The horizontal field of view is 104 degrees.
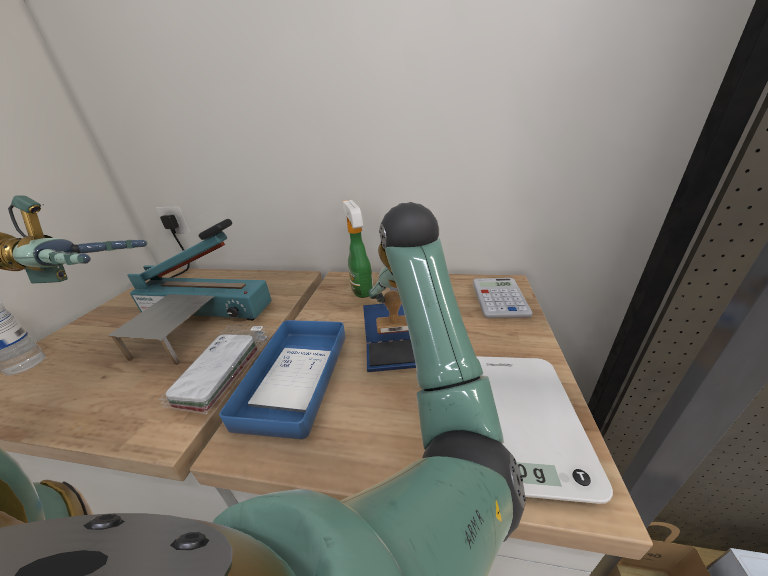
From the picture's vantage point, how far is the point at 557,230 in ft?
2.374

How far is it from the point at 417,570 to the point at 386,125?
0.732 metres

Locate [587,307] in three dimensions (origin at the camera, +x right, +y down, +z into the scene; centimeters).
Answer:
(55.1, 5.3, 81.2)

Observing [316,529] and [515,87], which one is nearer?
[316,529]

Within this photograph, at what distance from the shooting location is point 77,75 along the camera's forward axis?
2.401ft

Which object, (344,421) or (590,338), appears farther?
(590,338)

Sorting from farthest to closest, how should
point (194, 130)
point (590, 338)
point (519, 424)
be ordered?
point (590, 338)
point (194, 130)
point (519, 424)

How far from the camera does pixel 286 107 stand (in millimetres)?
688

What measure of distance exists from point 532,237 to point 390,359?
481mm

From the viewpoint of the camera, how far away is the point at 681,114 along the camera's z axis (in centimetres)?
57.5

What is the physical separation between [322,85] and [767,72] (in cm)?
68.7

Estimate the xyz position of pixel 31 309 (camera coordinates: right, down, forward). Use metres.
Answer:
(-0.820, 0.050, 0.698)

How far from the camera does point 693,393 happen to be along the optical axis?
413mm

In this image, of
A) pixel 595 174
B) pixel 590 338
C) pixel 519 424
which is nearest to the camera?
pixel 519 424

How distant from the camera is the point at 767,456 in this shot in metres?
0.647

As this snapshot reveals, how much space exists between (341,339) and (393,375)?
12.7cm

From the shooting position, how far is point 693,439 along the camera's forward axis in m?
0.453

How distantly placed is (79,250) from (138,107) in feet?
1.904

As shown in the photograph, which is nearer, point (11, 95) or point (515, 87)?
point (515, 87)

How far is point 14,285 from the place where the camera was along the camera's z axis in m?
0.669

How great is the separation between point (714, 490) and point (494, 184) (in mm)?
917

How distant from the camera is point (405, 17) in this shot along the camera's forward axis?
1.877 feet

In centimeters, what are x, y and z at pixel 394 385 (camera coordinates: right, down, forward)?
(1.8, 16.4, 50.5)
